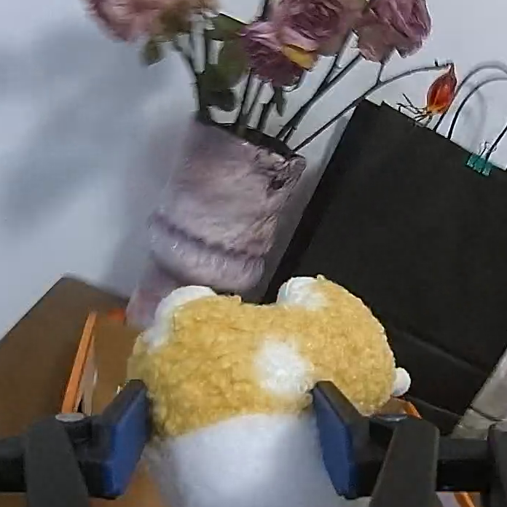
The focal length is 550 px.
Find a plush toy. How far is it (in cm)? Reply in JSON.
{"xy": [226, 371], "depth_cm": 13.9}
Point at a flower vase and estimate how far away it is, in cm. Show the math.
Pixel: (226, 194)
Opposite edges: (152, 213), (264, 257)
Size in the image = sqrt((264 - 152)^2 + (257 - 213)^2) = 120 px
Actual size ≈ 11.8 cm
Depth = focal length * actual size / size in the image = 550 * 11.8 / 120 = 54.1 cm
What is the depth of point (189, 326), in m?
0.151
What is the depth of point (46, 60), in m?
0.589
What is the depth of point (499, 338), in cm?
52.7
